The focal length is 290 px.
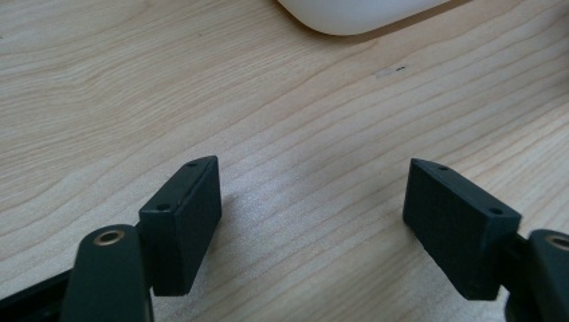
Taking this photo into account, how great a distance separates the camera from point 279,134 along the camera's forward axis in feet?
0.41

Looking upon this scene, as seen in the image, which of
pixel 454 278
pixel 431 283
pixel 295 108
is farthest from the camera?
pixel 295 108

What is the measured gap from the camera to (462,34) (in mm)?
157

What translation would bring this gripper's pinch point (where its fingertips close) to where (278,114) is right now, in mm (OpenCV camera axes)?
(-12, -28, 16)

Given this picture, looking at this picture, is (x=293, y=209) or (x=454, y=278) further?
(x=293, y=209)

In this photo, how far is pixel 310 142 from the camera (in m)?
0.12

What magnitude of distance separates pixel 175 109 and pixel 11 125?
0.230ft

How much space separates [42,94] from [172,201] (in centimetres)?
11.8

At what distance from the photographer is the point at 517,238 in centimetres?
6.1

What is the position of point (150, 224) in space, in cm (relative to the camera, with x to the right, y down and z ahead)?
(-2.9, 1.4, 6.3)

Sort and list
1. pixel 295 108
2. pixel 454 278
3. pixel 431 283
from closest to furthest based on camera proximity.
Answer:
pixel 454 278
pixel 431 283
pixel 295 108

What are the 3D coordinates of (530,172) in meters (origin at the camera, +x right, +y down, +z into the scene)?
(0.099, 0.004, 0.117)

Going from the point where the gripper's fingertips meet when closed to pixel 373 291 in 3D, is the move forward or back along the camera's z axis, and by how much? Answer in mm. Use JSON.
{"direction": "back", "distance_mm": 18}

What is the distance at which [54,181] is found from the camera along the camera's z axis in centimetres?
11.3

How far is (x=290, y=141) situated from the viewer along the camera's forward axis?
0.12 meters

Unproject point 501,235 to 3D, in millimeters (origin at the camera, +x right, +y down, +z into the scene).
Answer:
(46, 16, 61)

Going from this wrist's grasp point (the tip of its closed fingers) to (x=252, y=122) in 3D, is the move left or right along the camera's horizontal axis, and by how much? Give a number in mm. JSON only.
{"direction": "left", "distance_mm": 23}

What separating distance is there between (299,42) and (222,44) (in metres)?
0.04

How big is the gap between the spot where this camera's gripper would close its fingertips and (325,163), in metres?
0.01

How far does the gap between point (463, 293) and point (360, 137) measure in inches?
2.76

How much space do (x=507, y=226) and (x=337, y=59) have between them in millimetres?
109

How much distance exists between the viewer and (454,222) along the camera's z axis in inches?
2.76

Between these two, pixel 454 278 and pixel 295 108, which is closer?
pixel 454 278

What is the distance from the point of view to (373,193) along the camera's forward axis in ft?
0.37

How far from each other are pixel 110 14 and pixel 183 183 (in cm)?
14.3

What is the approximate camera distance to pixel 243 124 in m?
0.13

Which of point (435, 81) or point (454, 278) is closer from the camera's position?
point (454, 278)
